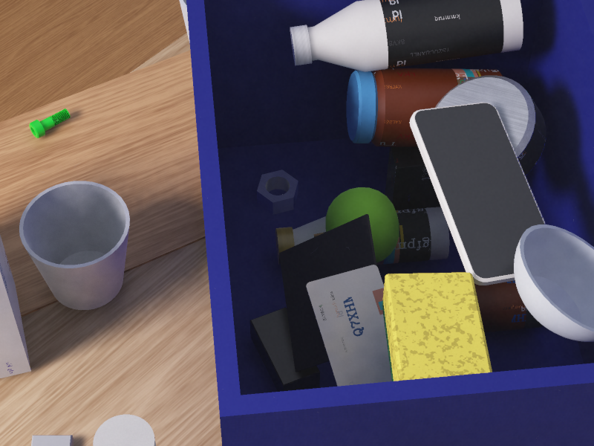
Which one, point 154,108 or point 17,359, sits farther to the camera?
point 154,108

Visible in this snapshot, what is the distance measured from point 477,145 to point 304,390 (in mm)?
262

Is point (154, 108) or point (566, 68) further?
point (154, 108)

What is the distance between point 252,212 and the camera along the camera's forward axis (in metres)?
1.071

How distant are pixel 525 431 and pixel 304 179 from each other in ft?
1.288

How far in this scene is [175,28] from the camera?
236.3 cm

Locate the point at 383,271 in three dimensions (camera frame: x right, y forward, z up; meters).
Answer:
(0.071, 1.035, -0.040)

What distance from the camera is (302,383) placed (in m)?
0.949

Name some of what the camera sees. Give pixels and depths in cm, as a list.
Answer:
- bowl (558, 279): 84.9 cm
- card (353, 325): 88.2 cm

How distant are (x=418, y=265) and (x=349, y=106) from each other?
0.145 metres

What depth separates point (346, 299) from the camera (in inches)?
34.93

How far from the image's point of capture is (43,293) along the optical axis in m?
1.023

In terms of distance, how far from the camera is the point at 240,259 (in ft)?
3.417

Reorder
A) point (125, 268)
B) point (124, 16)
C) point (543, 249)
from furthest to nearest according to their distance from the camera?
point (124, 16), point (125, 268), point (543, 249)

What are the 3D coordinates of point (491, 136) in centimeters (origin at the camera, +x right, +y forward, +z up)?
(14.0, 89.9, 6.2)

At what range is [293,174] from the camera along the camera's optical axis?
3.600 feet

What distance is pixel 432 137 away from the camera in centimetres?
88.8

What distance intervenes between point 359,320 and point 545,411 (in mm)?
178
